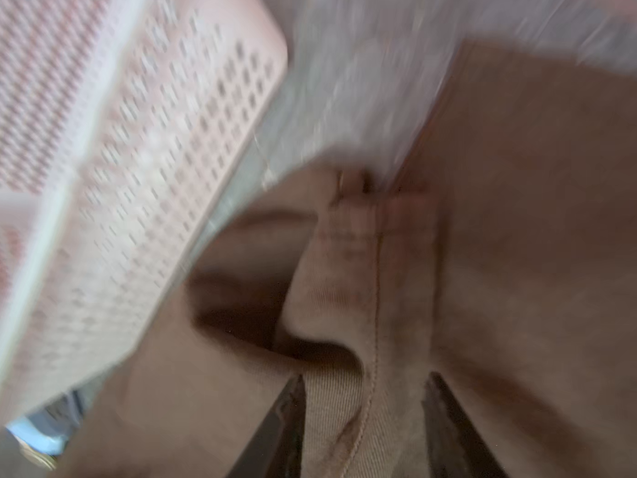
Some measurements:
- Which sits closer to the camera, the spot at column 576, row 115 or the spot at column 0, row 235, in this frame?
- the spot at column 576, row 115
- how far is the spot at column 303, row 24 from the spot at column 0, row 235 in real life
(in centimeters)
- approximately 34.4 cm
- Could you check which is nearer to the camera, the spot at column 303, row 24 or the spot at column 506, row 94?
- the spot at column 506, row 94
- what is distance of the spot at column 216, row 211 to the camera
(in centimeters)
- approximately 24.4 cm
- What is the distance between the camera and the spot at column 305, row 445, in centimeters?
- approximately 13.9 cm
